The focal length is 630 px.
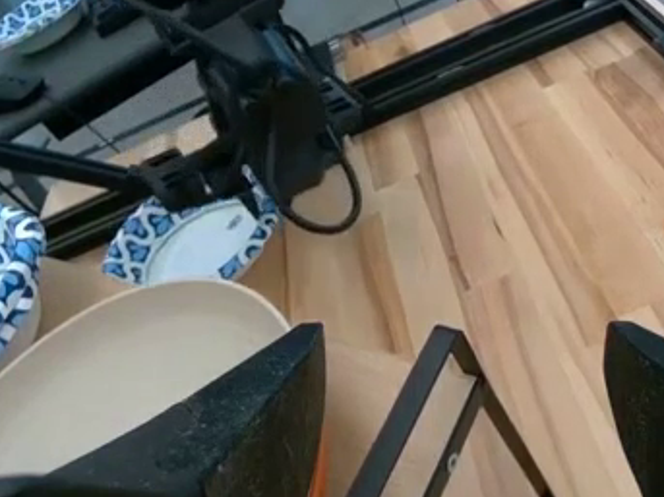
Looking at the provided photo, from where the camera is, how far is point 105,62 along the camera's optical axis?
93.8 cm

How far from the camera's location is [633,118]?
50.3 cm

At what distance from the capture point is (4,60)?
43.06 inches

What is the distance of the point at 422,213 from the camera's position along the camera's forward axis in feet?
1.775

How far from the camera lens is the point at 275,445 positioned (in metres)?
0.080

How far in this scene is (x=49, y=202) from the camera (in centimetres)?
82.9

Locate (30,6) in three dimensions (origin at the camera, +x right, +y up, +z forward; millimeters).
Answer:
(-517, 420, 1153)

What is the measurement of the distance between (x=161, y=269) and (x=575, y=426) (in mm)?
412

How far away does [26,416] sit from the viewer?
31.0 centimetres

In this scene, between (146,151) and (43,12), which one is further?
(43,12)

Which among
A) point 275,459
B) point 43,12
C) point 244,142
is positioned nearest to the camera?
point 275,459

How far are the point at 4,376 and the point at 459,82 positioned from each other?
48.7 cm

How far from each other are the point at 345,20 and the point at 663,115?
8.056ft

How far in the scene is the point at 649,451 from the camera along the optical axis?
0.086 metres

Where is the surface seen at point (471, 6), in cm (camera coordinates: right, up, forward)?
(16.8, 29.1, 73.7)

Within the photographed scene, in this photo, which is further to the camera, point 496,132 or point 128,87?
point 128,87

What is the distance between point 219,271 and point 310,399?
46.5 centimetres

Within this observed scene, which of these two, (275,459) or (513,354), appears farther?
(513,354)

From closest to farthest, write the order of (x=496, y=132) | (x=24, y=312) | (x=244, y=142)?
(x=24, y=312) → (x=244, y=142) → (x=496, y=132)

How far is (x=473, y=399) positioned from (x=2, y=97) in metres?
0.909

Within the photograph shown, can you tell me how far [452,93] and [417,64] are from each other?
6.3 cm

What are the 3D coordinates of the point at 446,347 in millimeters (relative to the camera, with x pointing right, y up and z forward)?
(40, -35, 218)

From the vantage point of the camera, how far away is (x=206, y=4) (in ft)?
1.331
